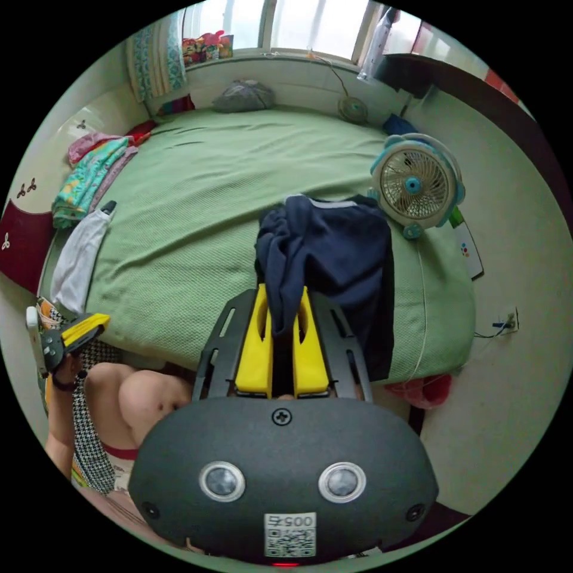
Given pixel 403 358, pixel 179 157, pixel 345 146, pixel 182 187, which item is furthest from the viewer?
pixel 345 146

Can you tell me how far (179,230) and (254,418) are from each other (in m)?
0.49

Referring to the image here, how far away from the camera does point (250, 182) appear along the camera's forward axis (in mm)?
449

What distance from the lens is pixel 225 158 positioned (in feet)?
1.61

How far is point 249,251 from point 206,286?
0.416ft

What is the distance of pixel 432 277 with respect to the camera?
1.333 ft

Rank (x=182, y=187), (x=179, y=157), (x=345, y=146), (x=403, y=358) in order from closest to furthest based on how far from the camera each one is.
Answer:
(x=403, y=358) → (x=182, y=187) → (x=179, y=157) → (x=345, y=146)

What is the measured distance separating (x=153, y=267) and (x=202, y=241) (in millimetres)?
156

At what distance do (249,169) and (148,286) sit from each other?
1.543ft

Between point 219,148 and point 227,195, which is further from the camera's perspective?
point 219,148

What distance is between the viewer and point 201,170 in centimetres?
46.0

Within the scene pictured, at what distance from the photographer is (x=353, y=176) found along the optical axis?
0.48 metres

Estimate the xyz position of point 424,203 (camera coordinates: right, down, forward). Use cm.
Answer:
(38.9, -24.5, 34.6)

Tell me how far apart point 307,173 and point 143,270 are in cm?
58.2

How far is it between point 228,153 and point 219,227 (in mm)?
405

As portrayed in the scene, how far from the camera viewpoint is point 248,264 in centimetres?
37.0

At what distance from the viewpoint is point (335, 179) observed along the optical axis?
462 mm

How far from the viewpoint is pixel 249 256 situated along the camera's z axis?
374 mm

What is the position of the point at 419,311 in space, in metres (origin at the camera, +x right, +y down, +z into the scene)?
(0.360, 0.060, 0.376)

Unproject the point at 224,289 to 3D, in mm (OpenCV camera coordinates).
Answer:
(-144, 1, 354)

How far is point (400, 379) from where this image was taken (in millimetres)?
354

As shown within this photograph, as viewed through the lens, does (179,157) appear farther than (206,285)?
Yes

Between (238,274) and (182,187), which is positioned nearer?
(238,274)
